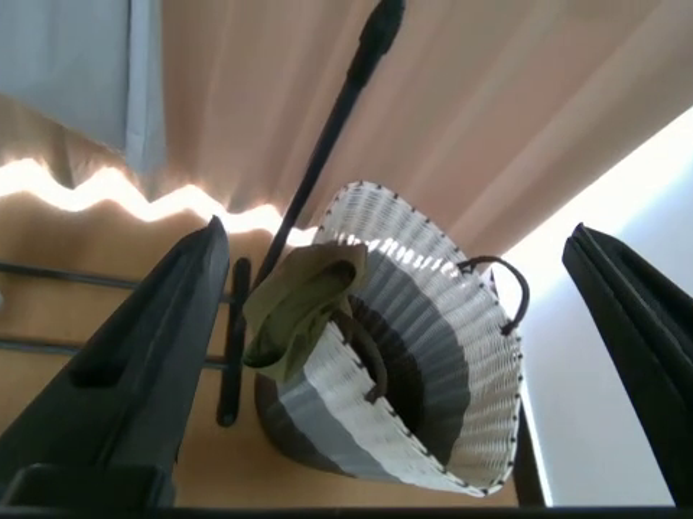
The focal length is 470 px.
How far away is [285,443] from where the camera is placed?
922mm

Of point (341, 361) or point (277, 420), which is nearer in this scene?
point (341, 361)

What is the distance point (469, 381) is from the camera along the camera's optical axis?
829 millimetres

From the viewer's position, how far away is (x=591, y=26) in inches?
31.36

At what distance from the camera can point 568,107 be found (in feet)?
3.04

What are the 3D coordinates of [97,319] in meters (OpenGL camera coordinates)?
(-0.492, -0.119, -0.940)

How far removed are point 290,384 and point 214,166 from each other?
57.9 cm

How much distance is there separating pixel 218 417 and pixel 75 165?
2.055ft

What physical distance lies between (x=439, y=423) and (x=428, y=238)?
0.35 metres

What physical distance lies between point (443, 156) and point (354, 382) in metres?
0.61

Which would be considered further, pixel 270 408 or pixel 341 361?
pixel 270 408

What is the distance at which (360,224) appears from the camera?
890 mm

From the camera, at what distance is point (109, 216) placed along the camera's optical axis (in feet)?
3.43

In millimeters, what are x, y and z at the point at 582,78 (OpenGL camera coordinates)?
(458, 351, -877)

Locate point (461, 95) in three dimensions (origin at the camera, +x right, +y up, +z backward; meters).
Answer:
(0.232, 0.329, -0.925)

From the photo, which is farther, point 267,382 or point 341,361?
point 267,382

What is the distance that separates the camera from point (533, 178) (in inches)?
42.52

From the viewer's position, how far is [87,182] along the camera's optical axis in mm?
1062

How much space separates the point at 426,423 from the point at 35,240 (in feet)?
2.85

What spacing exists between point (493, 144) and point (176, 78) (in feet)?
2.17

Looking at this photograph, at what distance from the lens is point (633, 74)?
862mm
